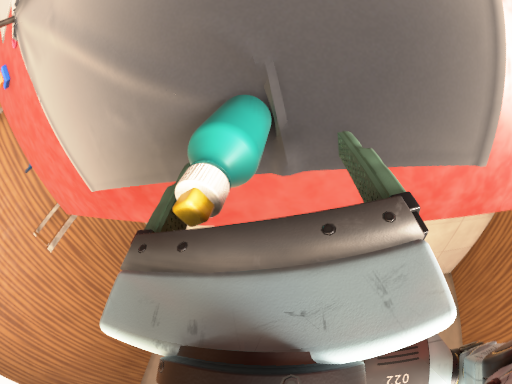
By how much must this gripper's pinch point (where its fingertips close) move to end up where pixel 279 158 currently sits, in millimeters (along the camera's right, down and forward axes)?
(17, -9, 60)

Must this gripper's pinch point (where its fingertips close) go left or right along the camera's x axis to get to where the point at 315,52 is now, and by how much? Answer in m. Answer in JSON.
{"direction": "right", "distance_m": 0.041}

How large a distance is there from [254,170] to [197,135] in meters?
0.044

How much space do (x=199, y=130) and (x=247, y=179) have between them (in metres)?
0.046

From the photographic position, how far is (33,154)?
386 mm

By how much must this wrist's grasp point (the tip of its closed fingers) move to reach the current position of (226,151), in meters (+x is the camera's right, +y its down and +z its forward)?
(-0.025, 0.003, -0.034)

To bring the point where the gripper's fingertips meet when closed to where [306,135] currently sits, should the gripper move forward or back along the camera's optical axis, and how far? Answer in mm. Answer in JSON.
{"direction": "forward", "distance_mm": 40}

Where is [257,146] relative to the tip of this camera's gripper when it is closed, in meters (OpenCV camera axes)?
(-0.007, -0.003, -0.020)

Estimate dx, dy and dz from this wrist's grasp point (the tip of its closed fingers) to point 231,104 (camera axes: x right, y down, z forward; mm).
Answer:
(-27, -43, -1)

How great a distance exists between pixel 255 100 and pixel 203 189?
0.355 feet

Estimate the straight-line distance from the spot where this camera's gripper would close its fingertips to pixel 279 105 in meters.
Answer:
0.059

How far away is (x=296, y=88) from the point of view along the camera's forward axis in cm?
16.1

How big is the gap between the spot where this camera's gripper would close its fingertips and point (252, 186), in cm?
10.8

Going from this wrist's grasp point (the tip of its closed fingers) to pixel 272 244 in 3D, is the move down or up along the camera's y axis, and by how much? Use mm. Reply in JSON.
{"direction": "down", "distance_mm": 42}

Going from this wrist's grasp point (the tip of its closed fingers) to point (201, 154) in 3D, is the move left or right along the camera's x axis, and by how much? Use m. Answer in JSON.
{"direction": "left", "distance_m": 0.041}

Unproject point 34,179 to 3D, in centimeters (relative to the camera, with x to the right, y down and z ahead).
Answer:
(-172.9, -9.8, 88.8)

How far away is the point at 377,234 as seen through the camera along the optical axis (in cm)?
5.1

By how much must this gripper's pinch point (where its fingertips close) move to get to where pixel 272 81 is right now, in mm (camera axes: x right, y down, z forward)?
(7, -70, 8)

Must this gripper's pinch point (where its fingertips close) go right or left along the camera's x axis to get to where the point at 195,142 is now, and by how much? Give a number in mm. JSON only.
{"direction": "left", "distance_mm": 46}

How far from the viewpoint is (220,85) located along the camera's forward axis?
0.569 ft
